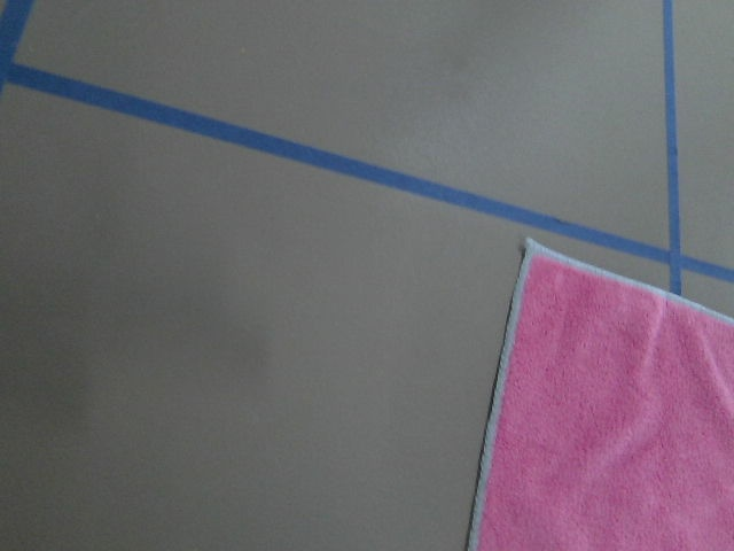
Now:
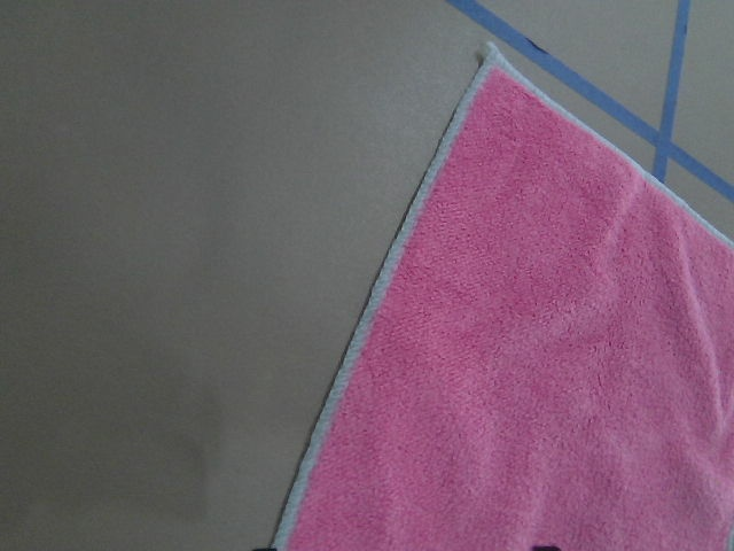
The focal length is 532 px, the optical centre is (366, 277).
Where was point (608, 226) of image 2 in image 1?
[644, 353]
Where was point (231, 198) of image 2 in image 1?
[375, 432]
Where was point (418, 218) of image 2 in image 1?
[502, 399]
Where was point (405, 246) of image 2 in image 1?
[497, 423]
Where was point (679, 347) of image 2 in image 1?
[717, 429]
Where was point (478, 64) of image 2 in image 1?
[522, 256]
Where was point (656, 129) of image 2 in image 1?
[667, 249]
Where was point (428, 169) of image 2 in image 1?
[501, 356]
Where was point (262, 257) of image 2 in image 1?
[404, 467]
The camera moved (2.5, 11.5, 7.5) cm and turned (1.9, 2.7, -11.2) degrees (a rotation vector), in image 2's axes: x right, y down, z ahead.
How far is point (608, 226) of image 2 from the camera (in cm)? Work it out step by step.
Match in image 1: (644, 353)
Lens distortion: small
With the camera's turn undone = (644, 353) rotated by (-1.9, -2.7, 11.2) degrees = (594, 419)
Shift in y = 419 - 226 = 193 px
Pixels from centre = 419 - 277 = 142 px
Depth = (focal length * move down - pixels from centre * move ahead) / shift = (532 * 11.5 - 142 * 7.5) / 193 = (6118 - 1065) / 193 = 5053 / 193 = 26.2 cm
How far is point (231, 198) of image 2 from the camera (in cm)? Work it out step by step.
Match in image 1: (375, 432)
Lens distortion: small
With the camera's turn undone = (375, 432) rotated by (-1.9, -2.7, 11.2) degrees = (318, 448)
Shift in y = 448 - 198 = 250 px
Pixels from centre = 448 - 277 = 171 px
Depth = (focal length * move down - pixels from centre * move ahead) / shift = (532 * 11.5 - 171 * 7.5) / 250 = (6118 - 1282.5) / 250 = 4835.5 / 250 = 19.3 cm
